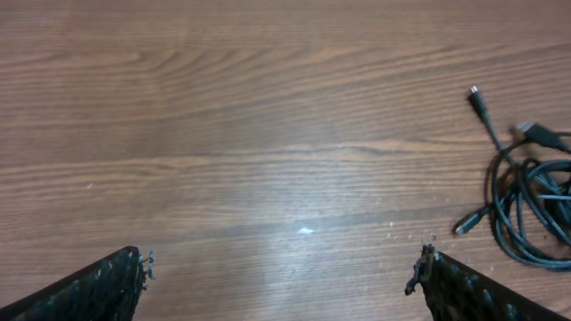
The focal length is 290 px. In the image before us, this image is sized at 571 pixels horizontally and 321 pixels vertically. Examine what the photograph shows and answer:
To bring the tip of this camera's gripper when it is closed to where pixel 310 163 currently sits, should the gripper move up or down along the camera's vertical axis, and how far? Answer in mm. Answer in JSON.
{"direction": "up", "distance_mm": 31}

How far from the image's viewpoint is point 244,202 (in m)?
0.262

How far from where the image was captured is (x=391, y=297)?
0.805ft

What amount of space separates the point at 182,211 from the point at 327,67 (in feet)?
0.703

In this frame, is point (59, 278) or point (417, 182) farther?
point (417, 182)

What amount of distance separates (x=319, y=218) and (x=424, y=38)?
0.854 ft

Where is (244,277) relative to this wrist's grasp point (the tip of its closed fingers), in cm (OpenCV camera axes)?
(-3.4, 6.3, 14.5)

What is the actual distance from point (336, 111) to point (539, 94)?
249 millimetres

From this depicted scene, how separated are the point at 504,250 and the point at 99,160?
0.384 meters

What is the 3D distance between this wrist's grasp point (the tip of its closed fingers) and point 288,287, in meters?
0.162

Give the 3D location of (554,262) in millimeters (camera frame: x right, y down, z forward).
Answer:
(237, 90, 254)

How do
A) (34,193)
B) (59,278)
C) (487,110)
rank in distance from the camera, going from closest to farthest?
1. (59,278)
2. (34,193)
3. (487,110)

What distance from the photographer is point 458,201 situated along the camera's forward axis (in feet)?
0.924

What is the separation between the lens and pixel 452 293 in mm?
79

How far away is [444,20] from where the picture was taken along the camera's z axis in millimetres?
366

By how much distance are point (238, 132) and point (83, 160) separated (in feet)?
0.469

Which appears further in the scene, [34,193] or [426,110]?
[426,110]

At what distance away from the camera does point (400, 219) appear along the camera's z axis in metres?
0.270

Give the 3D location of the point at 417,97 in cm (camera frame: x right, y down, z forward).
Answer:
(14.6, -7.0, 32.0)

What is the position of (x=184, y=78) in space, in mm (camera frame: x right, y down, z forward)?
(-107, -87, 302)

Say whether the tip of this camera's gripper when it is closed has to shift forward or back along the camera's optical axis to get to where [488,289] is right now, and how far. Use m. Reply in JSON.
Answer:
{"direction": "back", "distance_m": 0.028}

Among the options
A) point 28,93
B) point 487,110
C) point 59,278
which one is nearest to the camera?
point 59,278

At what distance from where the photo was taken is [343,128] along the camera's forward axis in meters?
0.298

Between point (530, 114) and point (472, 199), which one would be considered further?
point (530, 114)

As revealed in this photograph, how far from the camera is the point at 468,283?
72 mm

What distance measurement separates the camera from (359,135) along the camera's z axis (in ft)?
0.974

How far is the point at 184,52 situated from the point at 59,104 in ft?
0.431
